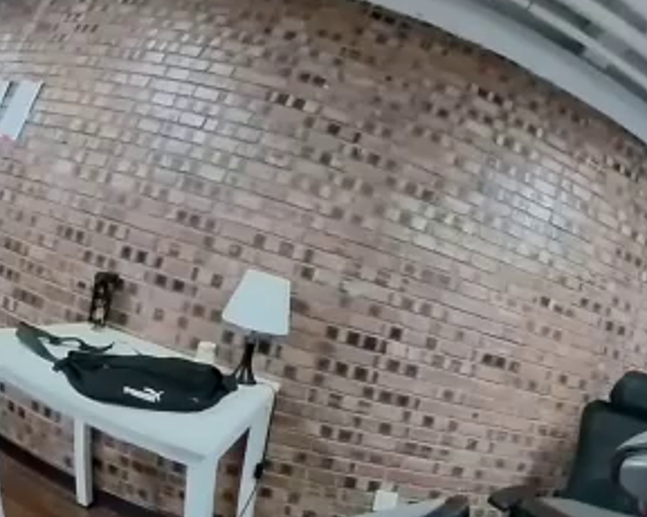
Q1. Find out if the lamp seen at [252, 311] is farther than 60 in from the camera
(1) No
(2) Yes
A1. 1

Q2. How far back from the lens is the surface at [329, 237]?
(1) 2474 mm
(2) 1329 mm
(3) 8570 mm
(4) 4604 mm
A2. 2

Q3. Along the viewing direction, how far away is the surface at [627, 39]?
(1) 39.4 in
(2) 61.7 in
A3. 1

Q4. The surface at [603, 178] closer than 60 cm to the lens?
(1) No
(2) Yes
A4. 1

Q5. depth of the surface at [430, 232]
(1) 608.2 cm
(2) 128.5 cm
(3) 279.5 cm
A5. 2

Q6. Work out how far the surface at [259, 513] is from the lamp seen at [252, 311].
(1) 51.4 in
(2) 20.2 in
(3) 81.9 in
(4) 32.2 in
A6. 4

